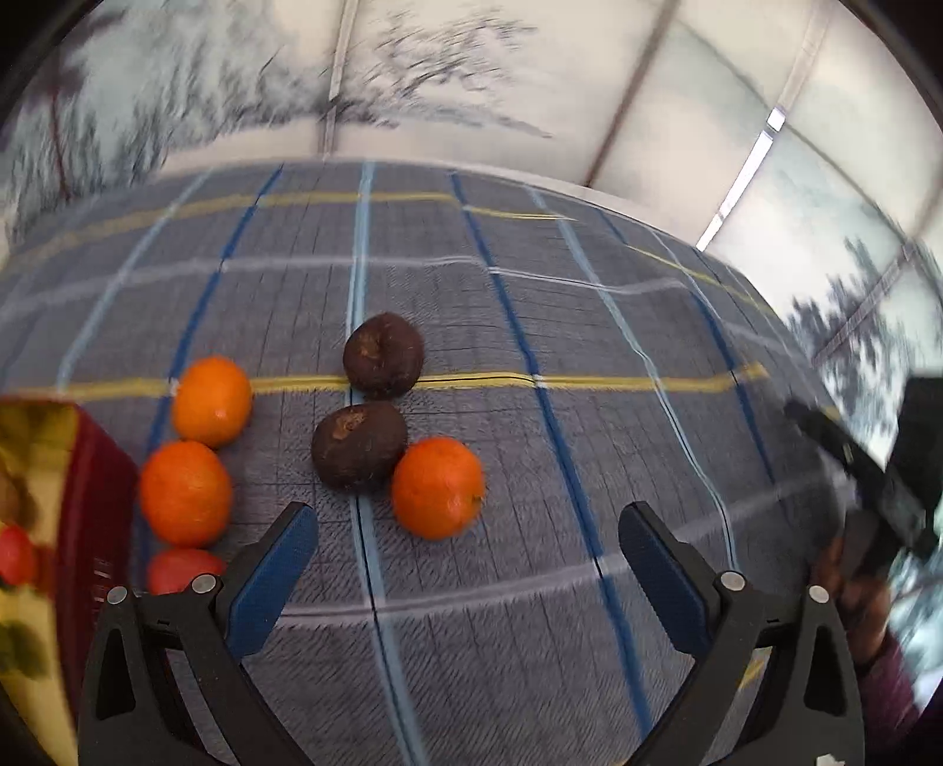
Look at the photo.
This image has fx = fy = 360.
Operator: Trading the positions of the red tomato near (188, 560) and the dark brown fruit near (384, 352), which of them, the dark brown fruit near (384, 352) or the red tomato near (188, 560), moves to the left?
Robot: The dark brown fruit
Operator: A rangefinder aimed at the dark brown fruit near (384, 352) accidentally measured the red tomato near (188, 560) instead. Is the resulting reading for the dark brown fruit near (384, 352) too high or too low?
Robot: Too low
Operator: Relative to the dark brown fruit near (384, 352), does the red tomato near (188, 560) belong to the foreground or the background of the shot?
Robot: The foreground
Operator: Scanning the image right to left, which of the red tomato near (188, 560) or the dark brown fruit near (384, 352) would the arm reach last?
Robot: The red tomato
